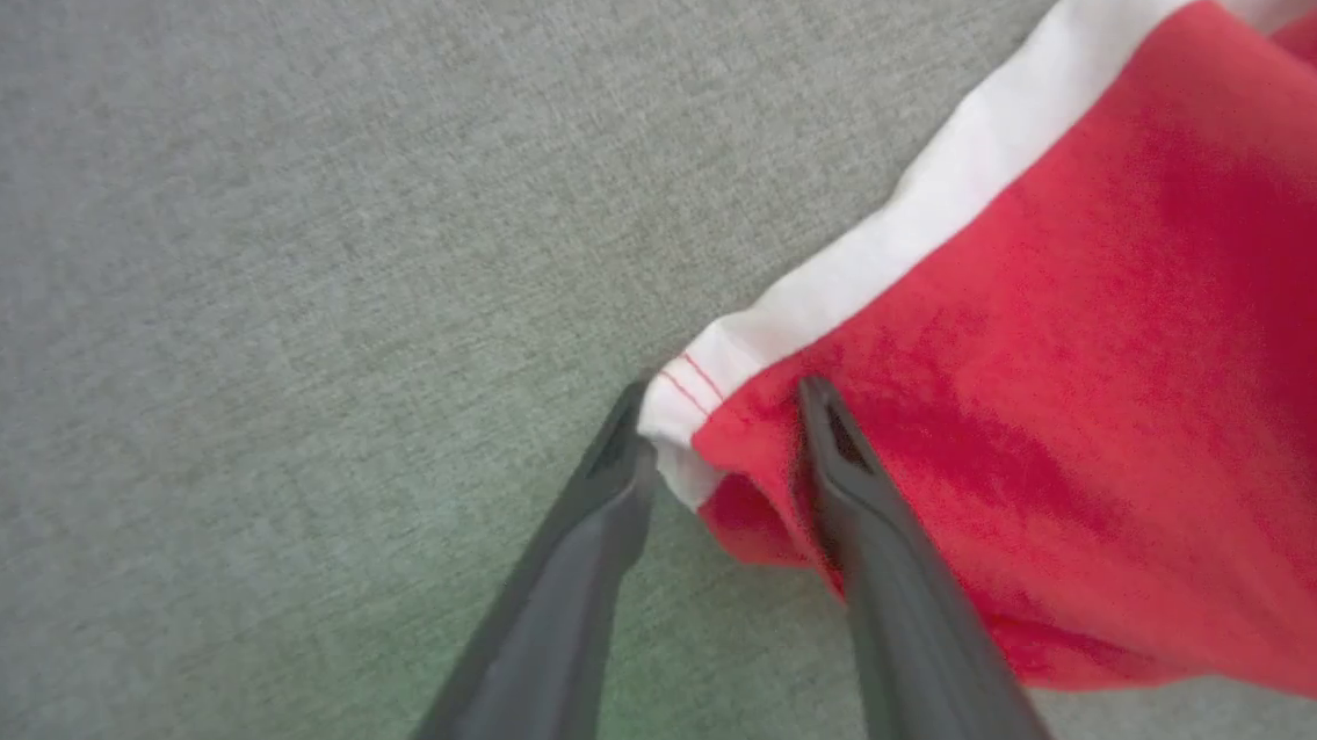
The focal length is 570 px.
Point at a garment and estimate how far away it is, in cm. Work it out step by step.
Location: (1072, 365)
Endpoints: (1047, 14), (1047, 687)
Size in pixels = 687 - 14 = 673 px
Actual size ≈ 12.2 cm
Distance from the camera = focal length · actual size / size in pixels = 570 · 12.2 / 673 = 10.3 cm
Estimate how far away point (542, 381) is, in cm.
9.4
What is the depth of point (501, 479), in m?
0.093
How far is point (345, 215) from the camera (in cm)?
9.6
